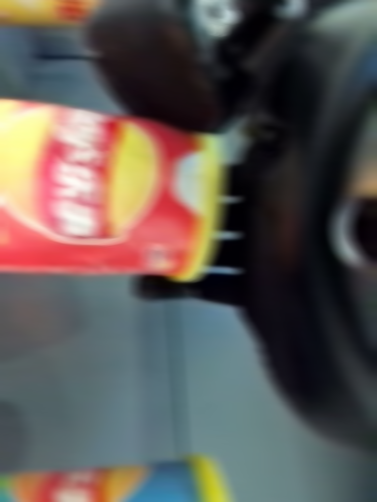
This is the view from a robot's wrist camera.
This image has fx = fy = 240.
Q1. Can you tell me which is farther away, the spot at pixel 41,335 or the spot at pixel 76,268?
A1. The spot at pixel 41,335

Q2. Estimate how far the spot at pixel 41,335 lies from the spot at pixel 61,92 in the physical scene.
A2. 39.3 cm

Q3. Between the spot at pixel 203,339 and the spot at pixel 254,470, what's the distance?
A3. 13.3 cm

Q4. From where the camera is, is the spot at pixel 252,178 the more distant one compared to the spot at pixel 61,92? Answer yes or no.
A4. No

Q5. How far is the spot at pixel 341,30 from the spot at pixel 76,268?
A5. 10.4 cm

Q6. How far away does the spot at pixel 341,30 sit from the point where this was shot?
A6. 4.3 cm

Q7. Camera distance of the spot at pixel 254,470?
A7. 23.5 cm

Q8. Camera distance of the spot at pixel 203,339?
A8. 27.8 cm

